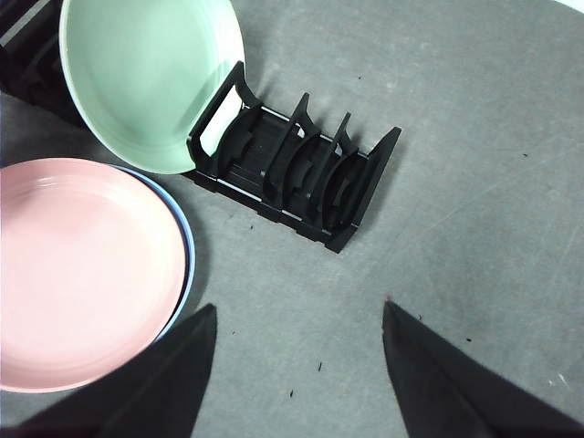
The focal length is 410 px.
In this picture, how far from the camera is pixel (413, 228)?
0.453 metres
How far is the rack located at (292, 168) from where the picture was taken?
0.437 metres
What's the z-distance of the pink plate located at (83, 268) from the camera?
0.384 metres
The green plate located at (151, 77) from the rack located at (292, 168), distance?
0.162 metres
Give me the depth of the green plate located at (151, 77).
0.390 metres
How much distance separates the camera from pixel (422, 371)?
0.091 metres
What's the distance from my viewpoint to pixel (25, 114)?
0.438 metres
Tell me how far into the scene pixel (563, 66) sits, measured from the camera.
0.573 metres
